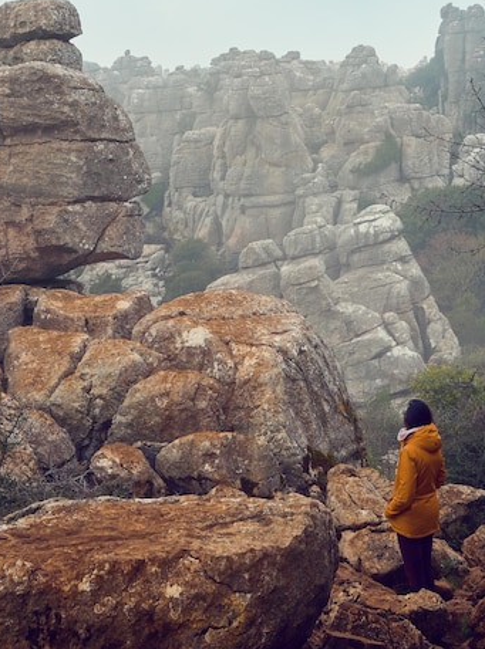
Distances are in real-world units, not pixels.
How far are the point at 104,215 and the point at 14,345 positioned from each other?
3.99 m

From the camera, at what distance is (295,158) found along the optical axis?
225 ft

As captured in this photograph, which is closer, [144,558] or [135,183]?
[144,558]

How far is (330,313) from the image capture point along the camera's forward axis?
163 feet

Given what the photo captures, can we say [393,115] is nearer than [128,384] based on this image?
No

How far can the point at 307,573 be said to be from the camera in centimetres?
625

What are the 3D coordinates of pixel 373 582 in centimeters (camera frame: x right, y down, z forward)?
(129, 254, 848)

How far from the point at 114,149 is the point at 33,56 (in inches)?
98.3

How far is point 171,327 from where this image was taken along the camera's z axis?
497 inches

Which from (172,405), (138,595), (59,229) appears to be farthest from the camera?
(59,229)

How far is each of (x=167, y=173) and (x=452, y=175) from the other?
1004 inches

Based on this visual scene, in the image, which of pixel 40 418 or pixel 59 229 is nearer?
pixel 40 418

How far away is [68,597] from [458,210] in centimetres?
556

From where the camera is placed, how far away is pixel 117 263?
190 feet

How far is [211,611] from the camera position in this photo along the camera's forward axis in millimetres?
5653

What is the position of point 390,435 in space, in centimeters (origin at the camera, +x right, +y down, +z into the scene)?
(531, 398, 3077)

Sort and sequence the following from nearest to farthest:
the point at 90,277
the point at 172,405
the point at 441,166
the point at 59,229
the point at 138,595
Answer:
the point at 138,595 → the point at 172,405 → the point at 59,229 → the point at 90,277 → the point at 441,166

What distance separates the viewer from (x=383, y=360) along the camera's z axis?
46867 millimetres

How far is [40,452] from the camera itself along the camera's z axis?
11355 mm

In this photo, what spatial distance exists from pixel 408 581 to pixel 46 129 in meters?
11.2

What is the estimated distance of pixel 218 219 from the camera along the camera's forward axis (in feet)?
220

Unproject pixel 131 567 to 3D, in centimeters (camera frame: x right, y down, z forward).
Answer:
(-72, 158, 565)

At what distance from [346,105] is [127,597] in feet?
238
